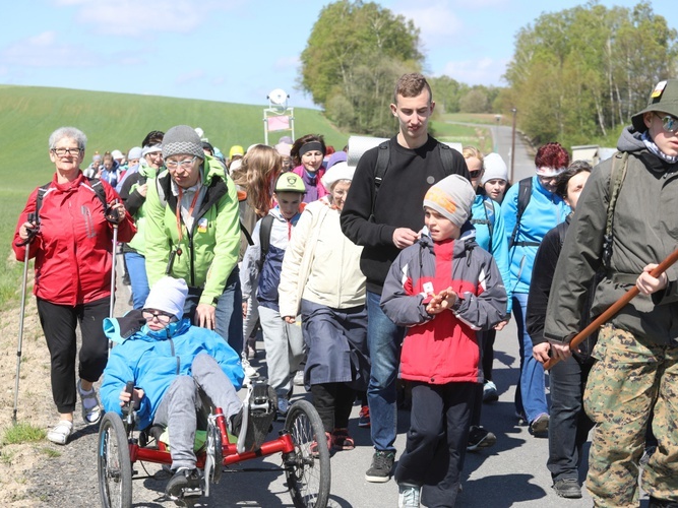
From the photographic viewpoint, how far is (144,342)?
561cm

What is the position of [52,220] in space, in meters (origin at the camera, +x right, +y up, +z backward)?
(-2.05, 0.24, -6.99)

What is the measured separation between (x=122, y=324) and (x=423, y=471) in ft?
6.36

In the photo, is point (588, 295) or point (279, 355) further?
point (279, 355)

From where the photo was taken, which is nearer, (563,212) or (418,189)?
(418,189)

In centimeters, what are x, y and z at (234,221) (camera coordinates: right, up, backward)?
(-70, 21, -657)

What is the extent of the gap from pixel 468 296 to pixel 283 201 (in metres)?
3.36

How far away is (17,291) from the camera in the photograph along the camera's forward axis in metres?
16.1

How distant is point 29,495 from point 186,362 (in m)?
1.23

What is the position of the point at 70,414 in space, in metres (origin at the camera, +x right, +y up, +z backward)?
(-1.96, -1.17, -7.14)

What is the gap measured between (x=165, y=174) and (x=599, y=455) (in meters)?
3.39

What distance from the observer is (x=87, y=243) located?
7074mm

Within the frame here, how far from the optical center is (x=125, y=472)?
491 cm

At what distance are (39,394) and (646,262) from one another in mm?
5739

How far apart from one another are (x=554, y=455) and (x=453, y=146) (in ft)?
7.48

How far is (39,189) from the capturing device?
699 cm

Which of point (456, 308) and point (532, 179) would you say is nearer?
point (456, 308)

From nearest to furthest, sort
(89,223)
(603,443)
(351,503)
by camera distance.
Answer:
1. (603,443)
2. (351,503)
3. (89,223)

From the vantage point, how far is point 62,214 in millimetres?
7022

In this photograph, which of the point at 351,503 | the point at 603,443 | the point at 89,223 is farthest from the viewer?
the point at 89,223

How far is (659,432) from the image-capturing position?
4.39 meters

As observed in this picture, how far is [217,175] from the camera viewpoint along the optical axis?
21.4 feet

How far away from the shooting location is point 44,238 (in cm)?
702
